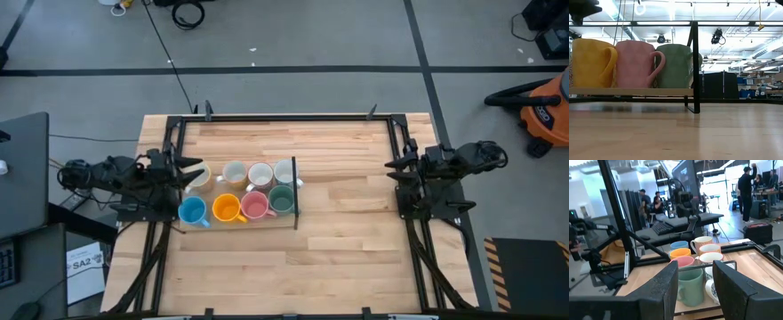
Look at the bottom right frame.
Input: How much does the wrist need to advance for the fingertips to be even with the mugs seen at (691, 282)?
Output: 0.236 m
